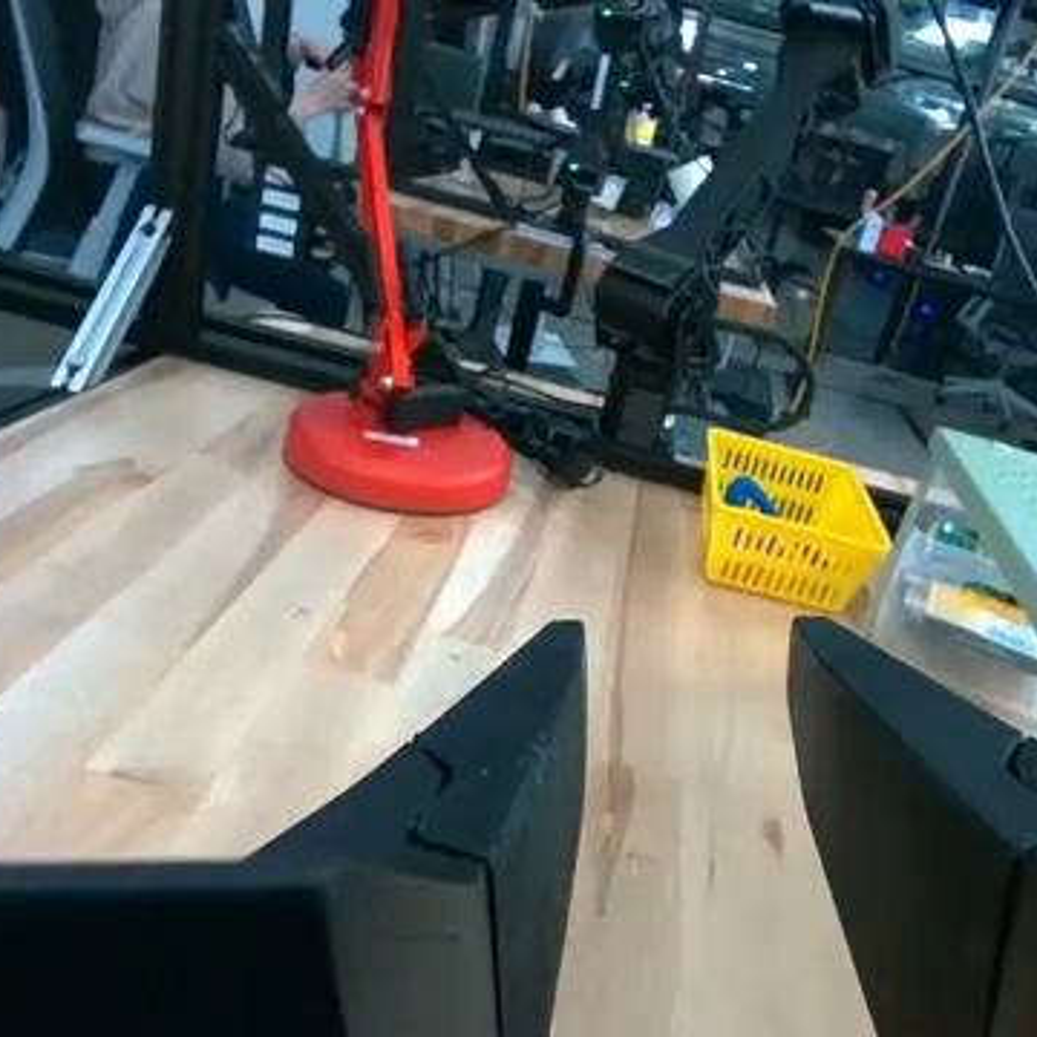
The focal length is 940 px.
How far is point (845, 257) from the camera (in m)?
3.84
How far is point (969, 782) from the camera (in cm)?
6.9
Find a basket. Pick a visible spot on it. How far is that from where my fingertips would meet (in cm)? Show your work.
Where the fingertips would meet: pixel (712, 669), depth ≈ 10.9 cm
Basket: pixel (802, 557), depth ≈ 58.1 cm
Forward = object depth − fingertip depth = 58.1 − 10.9 = 47.2 cm
Right of the fingertips ≈ 10.1 cm
Down from the fingertips ≈ 1.1 cm
Total distance = √(forward² + right² + down²) = √(47.2² + 10.1² + 1.1²) = 48.3 cm
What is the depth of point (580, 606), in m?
0.52
